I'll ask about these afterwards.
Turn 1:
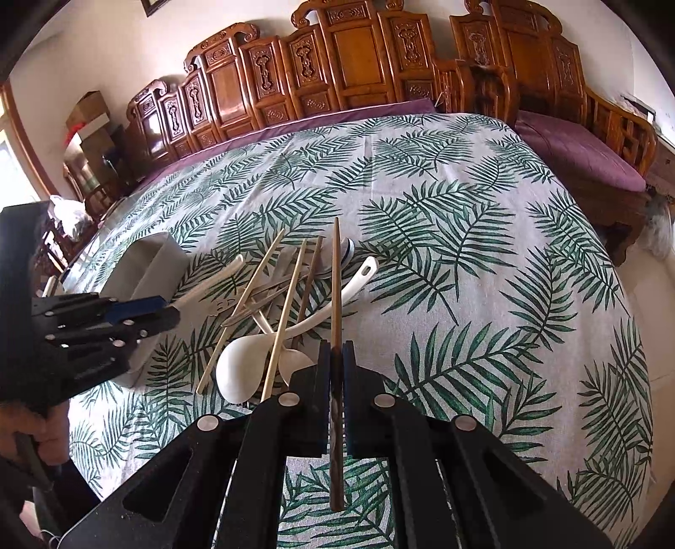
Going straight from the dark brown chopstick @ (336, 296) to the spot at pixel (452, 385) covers 10 cm.
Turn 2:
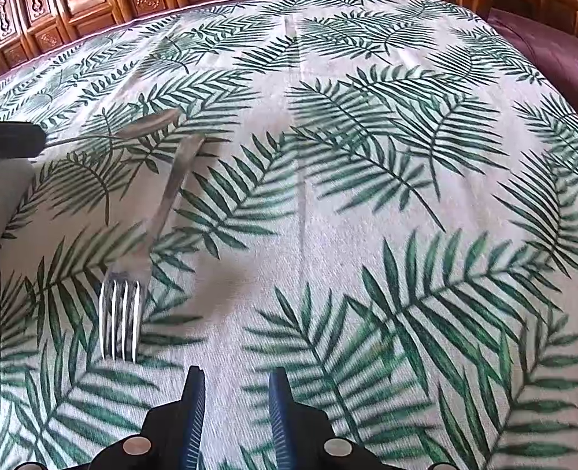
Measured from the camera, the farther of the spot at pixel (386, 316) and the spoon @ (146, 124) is the spoon @ (146, 124).
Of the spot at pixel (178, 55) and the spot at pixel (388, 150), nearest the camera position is the spot at pixel (388, 150).
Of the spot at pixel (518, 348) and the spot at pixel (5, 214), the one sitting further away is the spot at pixel (5, 214).
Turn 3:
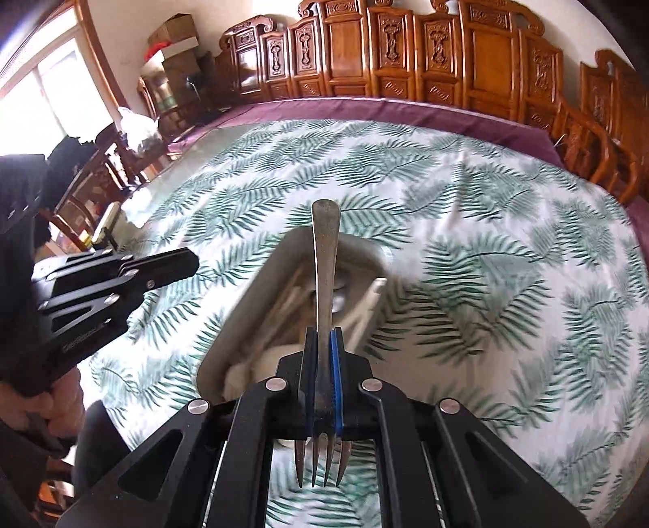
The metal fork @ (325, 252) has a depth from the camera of 15 cm.
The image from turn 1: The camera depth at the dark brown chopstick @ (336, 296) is 16 cm.
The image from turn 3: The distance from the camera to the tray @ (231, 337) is 23 cm.
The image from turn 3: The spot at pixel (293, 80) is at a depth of 112 cm.
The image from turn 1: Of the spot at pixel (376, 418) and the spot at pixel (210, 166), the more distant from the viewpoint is the spot at pixel (210, 166).
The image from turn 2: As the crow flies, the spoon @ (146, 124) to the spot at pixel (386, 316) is 25 cm.
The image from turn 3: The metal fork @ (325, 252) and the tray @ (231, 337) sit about 15 cm from each other.
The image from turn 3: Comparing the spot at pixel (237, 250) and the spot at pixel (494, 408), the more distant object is the spot at pixel (237, 250).
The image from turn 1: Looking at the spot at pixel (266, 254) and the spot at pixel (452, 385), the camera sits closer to the spot at pixel (452, 385).
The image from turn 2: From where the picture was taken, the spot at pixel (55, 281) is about 19 cm away.
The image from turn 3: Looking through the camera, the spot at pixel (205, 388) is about 20 cm away.
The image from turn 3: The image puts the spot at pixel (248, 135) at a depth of 65 cm.
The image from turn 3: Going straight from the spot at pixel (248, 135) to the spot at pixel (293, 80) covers 85 cm.
